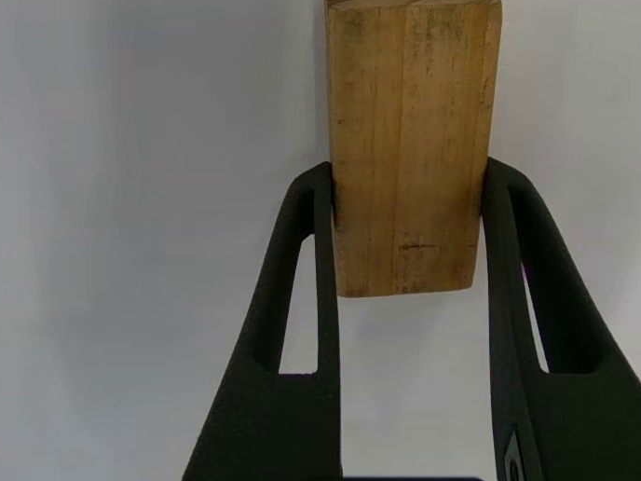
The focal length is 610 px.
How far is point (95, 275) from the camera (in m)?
0.173
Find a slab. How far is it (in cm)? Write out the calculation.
Location: (408, 140)
Edge pixels: (329, 143), (488, 139)
Span in the image = √((488 − 329)² + (143 − 139)²) = 159 px
Real span ≈ 3.8 cm
Depth = focal length × real span ÷ span in the image = 610 × 3.8 ÷ 159 = 14.6 cm
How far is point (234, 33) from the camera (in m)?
0.140
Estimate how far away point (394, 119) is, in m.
0.139
